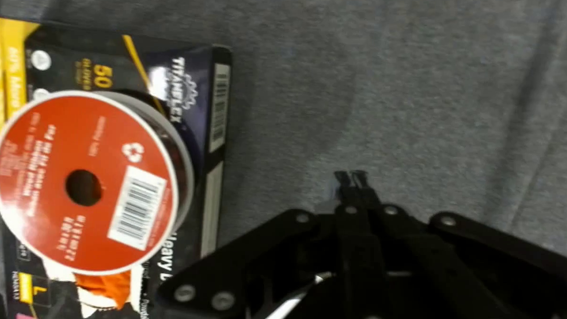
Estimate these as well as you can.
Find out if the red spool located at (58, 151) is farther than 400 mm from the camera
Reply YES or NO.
NO

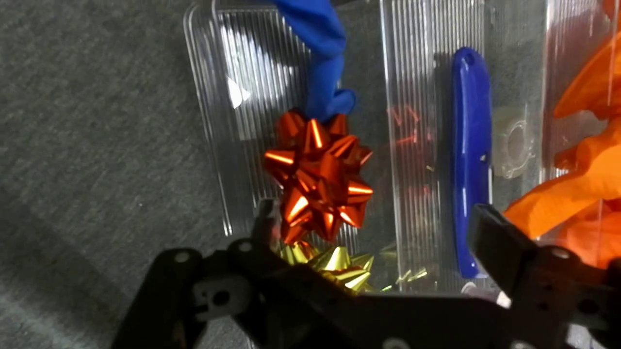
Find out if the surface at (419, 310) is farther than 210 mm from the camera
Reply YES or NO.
NO

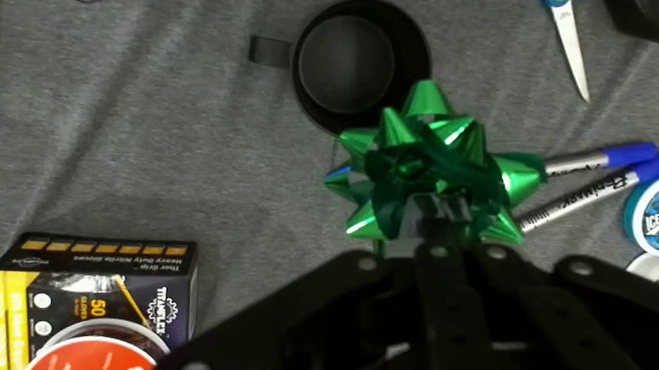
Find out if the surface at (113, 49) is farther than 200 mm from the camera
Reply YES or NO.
YES

